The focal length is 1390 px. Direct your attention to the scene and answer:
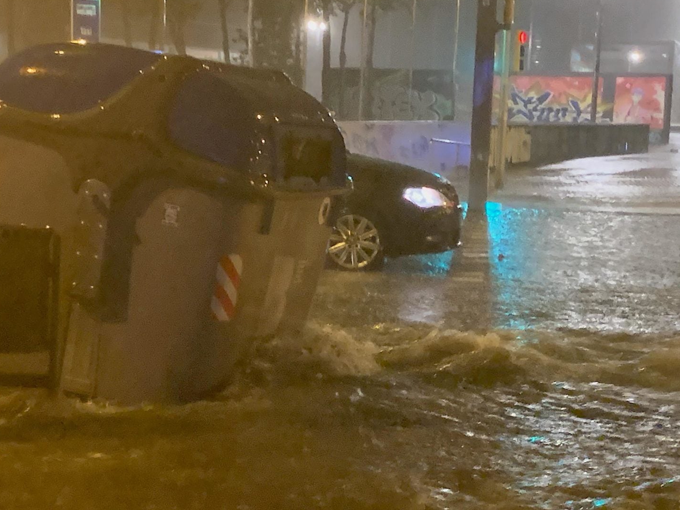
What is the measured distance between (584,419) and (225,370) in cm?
202

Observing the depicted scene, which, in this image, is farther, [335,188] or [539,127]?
[539,127]

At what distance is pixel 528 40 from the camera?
29.4 metres

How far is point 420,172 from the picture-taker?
13.7 metres

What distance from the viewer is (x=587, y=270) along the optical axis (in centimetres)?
1398

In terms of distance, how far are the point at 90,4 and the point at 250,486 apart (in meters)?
14.0

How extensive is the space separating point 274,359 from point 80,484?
6.37 feet

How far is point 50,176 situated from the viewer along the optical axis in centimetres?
680

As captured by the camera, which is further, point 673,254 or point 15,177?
point 673,254

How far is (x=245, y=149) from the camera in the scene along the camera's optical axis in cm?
680

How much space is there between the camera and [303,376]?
7.99 metres

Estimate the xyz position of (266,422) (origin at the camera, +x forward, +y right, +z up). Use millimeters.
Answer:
(7197, -384, -874)

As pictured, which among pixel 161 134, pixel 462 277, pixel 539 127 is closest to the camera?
pixel 161 134

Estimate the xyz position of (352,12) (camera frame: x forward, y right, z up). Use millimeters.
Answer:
(69397, 583, 12003)

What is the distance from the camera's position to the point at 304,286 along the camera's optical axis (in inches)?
313

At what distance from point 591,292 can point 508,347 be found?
3147 mm

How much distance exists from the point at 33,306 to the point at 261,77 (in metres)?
1.81

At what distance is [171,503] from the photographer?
5.93m

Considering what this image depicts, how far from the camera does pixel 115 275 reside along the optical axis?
6785 millimetres

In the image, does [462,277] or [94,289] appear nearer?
[94,289]

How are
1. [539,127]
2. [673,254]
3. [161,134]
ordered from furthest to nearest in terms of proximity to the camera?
[539,127], [673,254], [161,134]

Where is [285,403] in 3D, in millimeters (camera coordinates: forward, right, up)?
(7571, -300, -812)

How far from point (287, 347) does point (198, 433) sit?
1.19 metres
